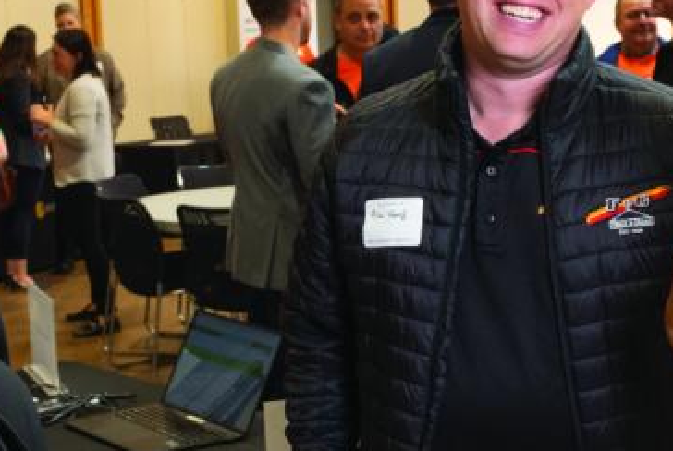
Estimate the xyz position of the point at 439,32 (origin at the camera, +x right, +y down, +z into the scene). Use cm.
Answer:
(31, -59, 372)

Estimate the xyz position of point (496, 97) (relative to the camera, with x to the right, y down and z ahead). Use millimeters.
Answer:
(232, -186, 1779)

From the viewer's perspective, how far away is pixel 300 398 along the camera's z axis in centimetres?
191

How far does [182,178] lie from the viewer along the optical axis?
676cm

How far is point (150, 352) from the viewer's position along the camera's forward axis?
633 centimetres

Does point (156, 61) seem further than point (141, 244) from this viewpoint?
Yes

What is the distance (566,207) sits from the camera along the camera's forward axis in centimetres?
170

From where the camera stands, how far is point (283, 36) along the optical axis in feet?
14.3

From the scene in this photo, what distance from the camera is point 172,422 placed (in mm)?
2704

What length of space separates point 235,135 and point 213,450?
190 centimetres

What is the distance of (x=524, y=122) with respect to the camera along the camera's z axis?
1772mm

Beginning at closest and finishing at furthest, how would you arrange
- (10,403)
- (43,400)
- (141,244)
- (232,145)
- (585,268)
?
(10,403) → (585,268) → (43,400) → (232,145) → (141,244)

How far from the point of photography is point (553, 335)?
1.70m

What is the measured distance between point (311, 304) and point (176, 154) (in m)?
7.27

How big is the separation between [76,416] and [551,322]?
4.76 ft

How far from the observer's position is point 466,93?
180 cm

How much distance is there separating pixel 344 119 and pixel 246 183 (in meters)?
2.40

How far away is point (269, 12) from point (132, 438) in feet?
6.99

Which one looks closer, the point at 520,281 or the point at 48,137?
the point at 520,281

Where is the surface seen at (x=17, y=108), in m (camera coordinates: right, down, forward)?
(-2.03, -0.75, 7.76)

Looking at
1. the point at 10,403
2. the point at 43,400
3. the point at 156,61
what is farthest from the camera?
the point at 156,61

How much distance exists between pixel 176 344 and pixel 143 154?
10.3 ft

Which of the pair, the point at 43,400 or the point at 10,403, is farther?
the point at 43,400
